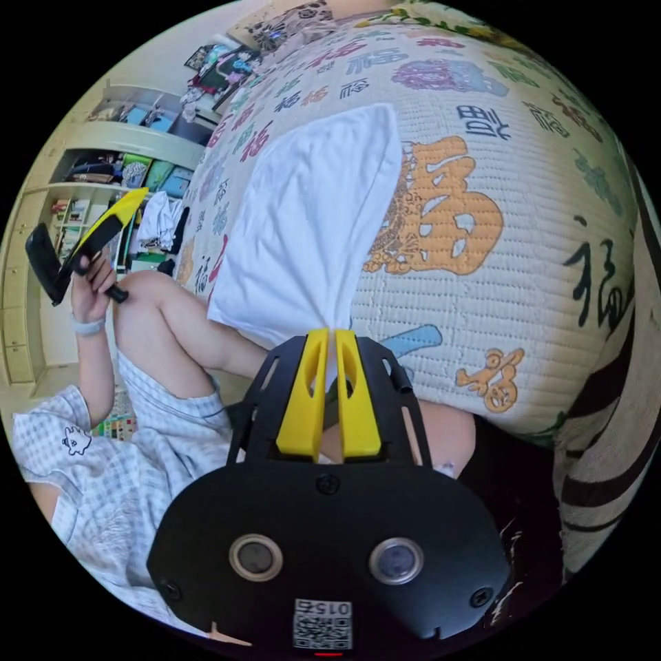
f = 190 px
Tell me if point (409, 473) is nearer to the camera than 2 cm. no
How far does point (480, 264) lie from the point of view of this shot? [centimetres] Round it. 12 cm
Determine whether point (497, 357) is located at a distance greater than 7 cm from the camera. yes
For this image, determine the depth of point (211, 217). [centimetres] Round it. 39 cm
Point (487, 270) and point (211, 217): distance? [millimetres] 579 mm
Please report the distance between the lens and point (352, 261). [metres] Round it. 0.18 m
